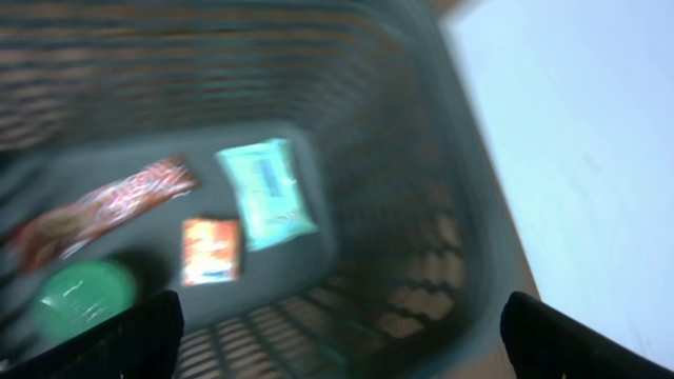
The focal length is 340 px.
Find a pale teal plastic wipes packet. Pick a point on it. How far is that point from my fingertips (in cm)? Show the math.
Where the fingertips would meet: at (335, 310), depth: about 9.5 cm
Pale teal plastic wipes packet: at (256, 163), depth: about 43.7 cm
Forward = object depth - fingertip depth = 43.7 - 9.5 = 34.2 cm
Right of the fingertips: about -10.5 cm
Down from the fingertips: about -6.7 cm
Total distance = sqrt(forward^2 + right^2 + down^2) = sqrt(34.2^2 + (-10.5)^2 + (-6.7)^2) = 36.4 cm
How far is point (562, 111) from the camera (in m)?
0.551
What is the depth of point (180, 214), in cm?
40.1
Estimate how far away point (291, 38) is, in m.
0.294
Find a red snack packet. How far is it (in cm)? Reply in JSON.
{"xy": [68, 226], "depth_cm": 33.8}
